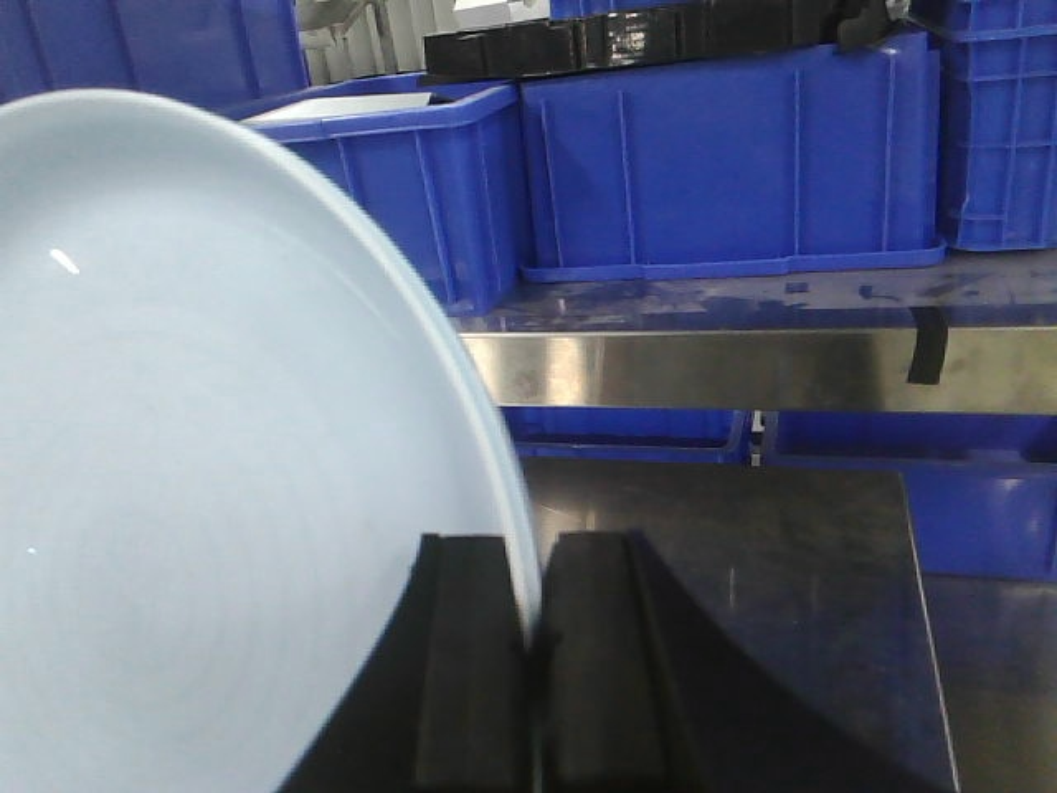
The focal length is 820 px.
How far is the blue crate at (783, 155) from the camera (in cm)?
64.6
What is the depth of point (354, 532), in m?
0.146
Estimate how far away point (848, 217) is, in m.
0.651
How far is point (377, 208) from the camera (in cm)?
65.9
